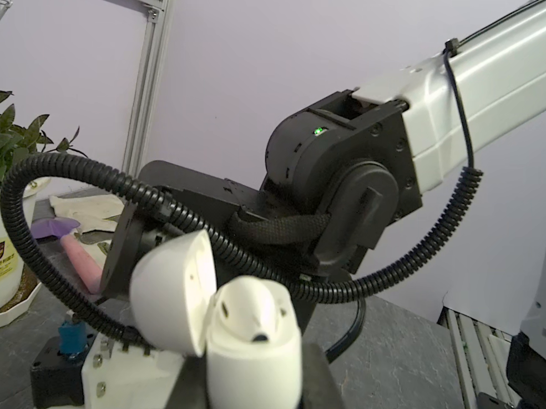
Input: Please report how much more distance separates the camera from the spot at (131, 132) than from the spot at (99, 89). (in m)
Output: 0.129 m
Input: How far apart, point to point, are the spot at (99, 89) and the spot at (388, 12) (m)?
Output: 0.583 m
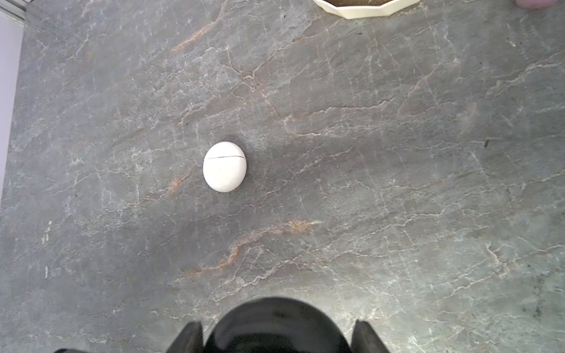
Input: How far apart, point to point, are the spot at (38, 52) and the spot at (440, 284) (m)?
Output: 0.712 m
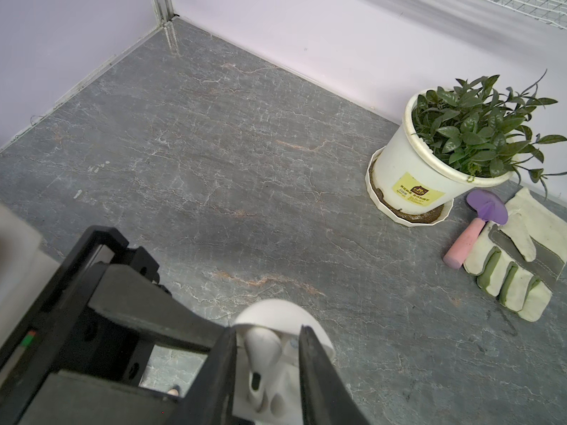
Input: How far apart, point to point, are the spot at (327, 172) and the spot at (371, 333) (m)?
Output: 0.269 m
